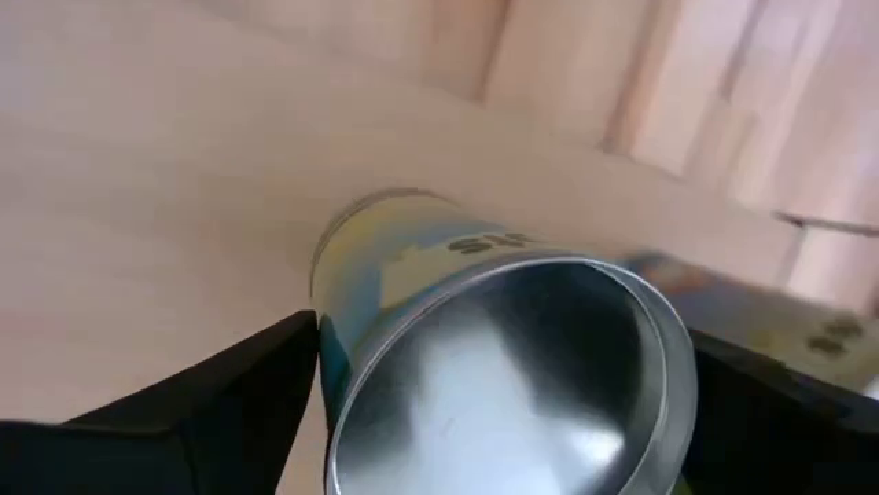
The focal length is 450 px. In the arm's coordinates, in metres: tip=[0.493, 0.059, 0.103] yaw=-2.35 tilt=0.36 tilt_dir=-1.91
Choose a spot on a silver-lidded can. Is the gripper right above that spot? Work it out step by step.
Silver-lidded can: at (508, 366)
Where the gripper would land: (479, 326)
Error right in the image ≈ -0.004 m
Error up in the image ≈ 0.001 m
Image right, in the arm's axes = (cos(yaw), sin(yaw)) = (cos(-2.35), sin(-2.35)) = (-0.703, -0.711)
Image up, in the arm's axes = (-sin(yaw), cos(yaw)) = (0.711, -0.703)
Move = error right × image right + error up × image up = -0.004 × (-0.703, -0.711) + 0.001 × (0.711, -0.703) = (0.004, 0.002) m
Goal = tip + move = (0.493, 0.059) + (0.004, 0.002) = (0.497, 0.061) m
Distance to move = √(0.004² + 0.002²) = 0.004 m
Lined up (within 0.02 m)? 0.004 < 0.02, so yes
